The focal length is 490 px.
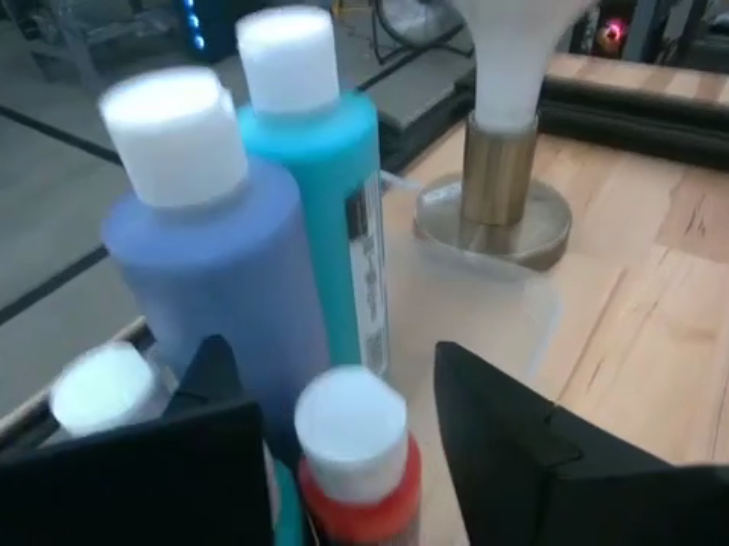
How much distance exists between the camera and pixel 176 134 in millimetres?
98

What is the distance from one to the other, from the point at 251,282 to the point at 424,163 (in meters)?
0.299

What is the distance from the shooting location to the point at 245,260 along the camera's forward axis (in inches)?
4.28

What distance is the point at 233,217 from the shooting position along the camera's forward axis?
0.109 meters

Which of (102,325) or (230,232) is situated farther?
(102,325)

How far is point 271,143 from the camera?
13.9 cm

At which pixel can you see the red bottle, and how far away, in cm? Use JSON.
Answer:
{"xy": [357, 457], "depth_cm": 10.9}

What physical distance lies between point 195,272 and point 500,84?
0.650 ft

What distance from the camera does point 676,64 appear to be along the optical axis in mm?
1970

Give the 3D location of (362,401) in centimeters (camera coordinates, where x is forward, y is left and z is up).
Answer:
(11.6, 0.1, -3.0)

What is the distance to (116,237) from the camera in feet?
0.367

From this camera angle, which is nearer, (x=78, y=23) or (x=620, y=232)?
(x=620, y=232)

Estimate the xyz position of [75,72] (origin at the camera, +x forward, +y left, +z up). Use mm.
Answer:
(3106, 1855, 1289)

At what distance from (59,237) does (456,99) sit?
1839mm

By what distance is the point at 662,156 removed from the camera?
0.372 m

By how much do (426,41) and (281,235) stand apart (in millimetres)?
2981

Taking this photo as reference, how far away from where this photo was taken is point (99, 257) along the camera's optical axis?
1707 millimetres

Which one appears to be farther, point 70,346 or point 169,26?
point 169,26
